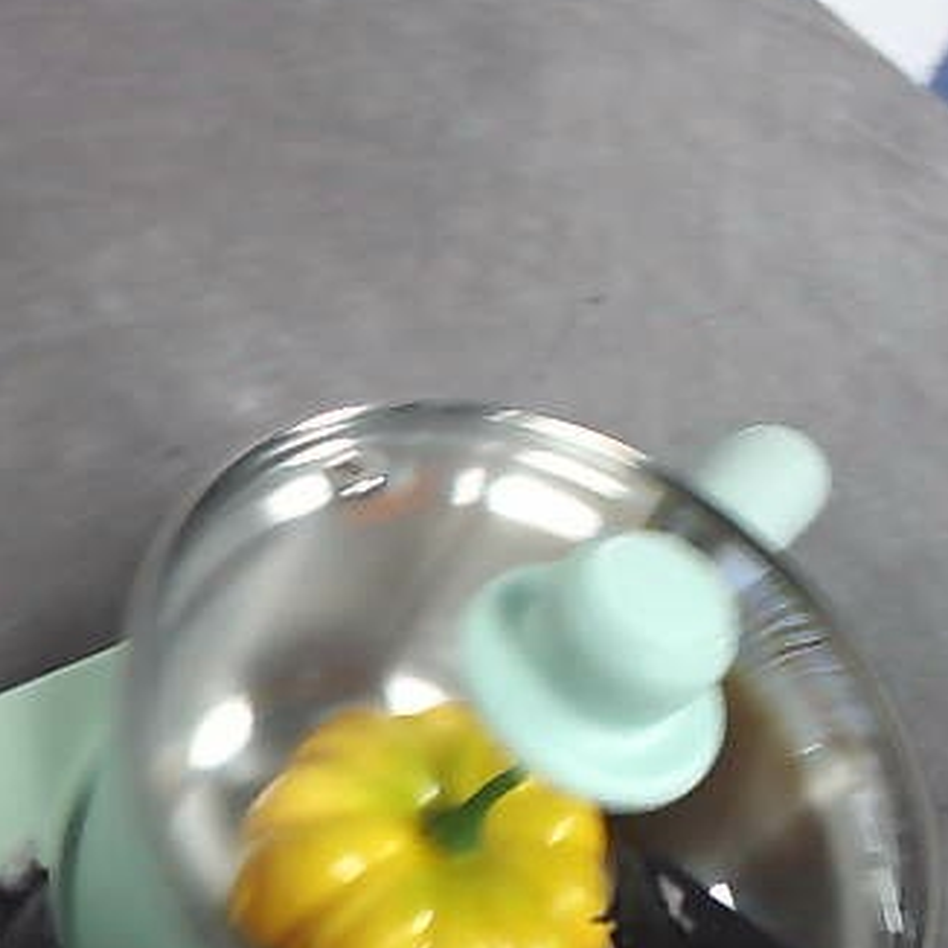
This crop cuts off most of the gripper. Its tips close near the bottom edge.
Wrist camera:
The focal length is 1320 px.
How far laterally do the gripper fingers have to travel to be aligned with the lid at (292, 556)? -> left by 0.01 m
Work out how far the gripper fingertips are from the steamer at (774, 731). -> 0.19 m
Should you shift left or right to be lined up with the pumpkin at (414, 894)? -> right
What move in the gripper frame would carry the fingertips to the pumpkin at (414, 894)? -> right by 0.01 m, down by 0.08 m and forward by 0.12 m
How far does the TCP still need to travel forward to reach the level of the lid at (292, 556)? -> 0.14 m
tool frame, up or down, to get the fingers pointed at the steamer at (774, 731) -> down
